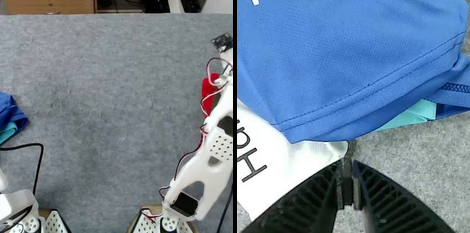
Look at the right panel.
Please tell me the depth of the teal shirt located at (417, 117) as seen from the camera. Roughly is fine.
Around 0.24 meters.

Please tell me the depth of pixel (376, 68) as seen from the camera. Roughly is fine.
Around 0.19 meters.

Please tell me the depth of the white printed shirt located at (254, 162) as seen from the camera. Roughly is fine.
Around 0.22 meters.

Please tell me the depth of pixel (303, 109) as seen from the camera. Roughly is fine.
Around 0.20 meters.

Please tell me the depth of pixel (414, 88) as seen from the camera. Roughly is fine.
Around 0.20 meters.

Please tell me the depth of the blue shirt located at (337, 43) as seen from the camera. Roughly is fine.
Around 0.18 meters.

